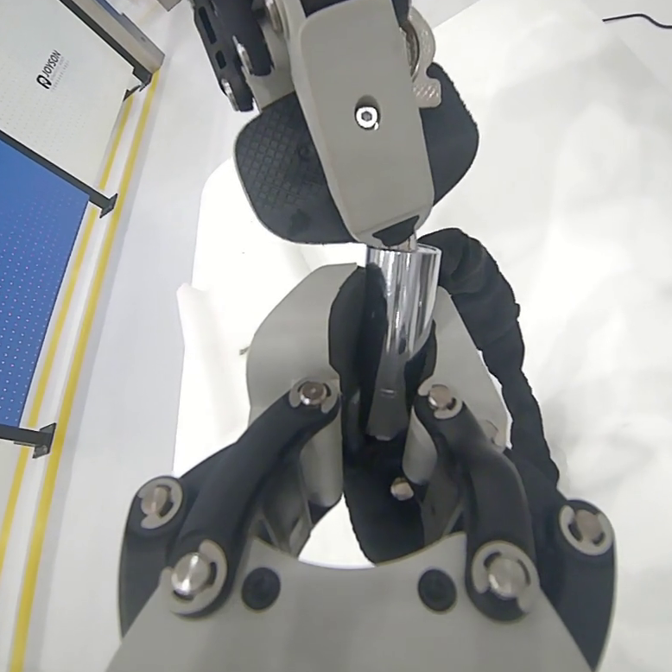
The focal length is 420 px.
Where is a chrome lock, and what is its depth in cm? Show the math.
Pixel: (407, 301)
Endpoints: (403, 243), (404, 429)
Size in the image = √((404 − 403)² + (429 − 243)²) = 186 px
Real size ≈ 4.7 cm
Distance from the camera = focal length × real size / size in the image = 420 × 4.7 / 186 = 10.6 cm
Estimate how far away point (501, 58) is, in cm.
47.1
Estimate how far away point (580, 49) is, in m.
0.418
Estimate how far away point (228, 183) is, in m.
0.673
